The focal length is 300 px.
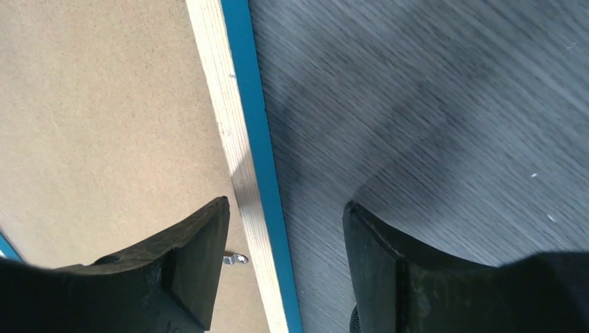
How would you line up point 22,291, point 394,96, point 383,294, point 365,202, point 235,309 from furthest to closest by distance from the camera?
point 235,309 → point 365,202 → point 394,96 → point 383,294 → point 22,291

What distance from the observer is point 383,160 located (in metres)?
0.130

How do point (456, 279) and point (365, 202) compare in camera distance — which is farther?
point (365, 202)

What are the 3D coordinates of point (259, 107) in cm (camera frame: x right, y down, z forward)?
(-1.4, -2.7, 13.1)

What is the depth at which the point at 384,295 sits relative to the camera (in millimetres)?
86

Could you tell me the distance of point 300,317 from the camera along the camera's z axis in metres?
0.212

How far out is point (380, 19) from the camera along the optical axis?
0.103m

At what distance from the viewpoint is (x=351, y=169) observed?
0.451 feet

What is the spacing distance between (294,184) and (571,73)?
0.111 m

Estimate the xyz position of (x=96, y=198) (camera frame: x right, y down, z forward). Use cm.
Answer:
(-13.9, 2.0, 21.3)

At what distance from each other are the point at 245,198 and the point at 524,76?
11.9cm

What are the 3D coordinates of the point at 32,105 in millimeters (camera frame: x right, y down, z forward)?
(-159, -40, 183)

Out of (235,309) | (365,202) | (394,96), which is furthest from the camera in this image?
(235,309)

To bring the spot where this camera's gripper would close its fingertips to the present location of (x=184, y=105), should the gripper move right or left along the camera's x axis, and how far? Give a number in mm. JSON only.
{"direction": "left", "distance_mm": 48}

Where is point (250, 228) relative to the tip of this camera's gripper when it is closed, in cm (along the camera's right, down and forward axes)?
(-1.8, 1.2, 0.8)

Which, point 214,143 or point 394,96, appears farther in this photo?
point 214,143

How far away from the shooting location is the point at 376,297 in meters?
0.095

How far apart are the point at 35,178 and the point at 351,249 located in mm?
246

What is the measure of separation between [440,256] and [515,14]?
7.6 cm

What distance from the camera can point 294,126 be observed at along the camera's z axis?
0.136m

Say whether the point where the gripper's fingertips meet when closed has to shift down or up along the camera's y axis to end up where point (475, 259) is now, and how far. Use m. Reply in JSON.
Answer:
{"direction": "down", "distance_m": 0.024}

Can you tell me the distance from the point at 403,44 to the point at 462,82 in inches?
0.98

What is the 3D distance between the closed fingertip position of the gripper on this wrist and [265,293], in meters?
0.066

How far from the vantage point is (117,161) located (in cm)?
18.2

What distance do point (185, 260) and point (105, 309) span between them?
37mm

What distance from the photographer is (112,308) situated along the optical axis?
55 mm

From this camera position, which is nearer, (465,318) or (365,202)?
(465,318)
